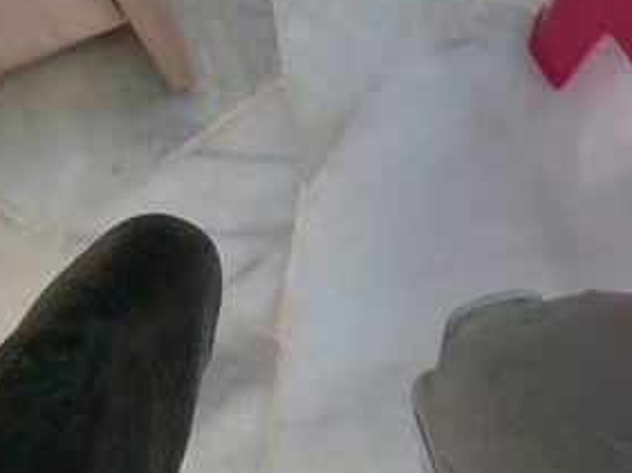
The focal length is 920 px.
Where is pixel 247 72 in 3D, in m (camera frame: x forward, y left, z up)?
(0.614, 0.043, 0.106)

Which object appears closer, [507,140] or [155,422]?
[155,422]

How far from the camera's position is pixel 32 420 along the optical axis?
2.57 inches

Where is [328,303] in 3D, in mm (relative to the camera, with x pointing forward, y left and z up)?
(564, -8, -42)

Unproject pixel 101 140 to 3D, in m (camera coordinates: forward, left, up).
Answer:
(0.612, 0.135, 0.061)

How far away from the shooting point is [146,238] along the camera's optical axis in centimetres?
9.3

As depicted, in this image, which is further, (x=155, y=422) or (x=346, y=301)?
(x=346, y=301)

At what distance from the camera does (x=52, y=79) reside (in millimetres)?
628

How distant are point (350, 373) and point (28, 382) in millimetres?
489

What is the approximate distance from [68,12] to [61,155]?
0.467 feet

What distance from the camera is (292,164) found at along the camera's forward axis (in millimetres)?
593

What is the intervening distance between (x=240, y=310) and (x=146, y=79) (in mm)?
168

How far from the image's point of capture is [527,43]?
0.60 m

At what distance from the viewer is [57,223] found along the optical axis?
0.60 metres

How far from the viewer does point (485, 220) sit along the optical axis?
56.7cm

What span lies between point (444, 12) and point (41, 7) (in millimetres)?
260

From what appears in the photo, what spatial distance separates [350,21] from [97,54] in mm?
168

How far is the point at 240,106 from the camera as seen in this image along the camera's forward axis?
608 millimetres

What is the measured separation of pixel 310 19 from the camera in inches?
24.41

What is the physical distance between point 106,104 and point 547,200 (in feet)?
0.96
